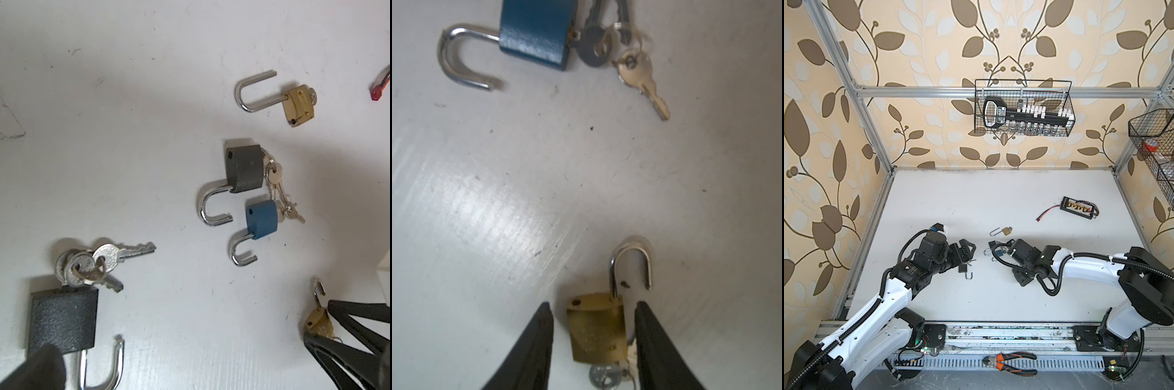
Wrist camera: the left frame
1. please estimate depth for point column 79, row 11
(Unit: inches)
7.4
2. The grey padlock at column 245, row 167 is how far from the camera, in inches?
9.4
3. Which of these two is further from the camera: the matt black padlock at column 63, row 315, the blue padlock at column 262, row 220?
blue padlock
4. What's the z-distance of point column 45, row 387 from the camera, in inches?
3.6
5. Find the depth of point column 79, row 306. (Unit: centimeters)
17.9
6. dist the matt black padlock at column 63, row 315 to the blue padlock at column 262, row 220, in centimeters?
14.5
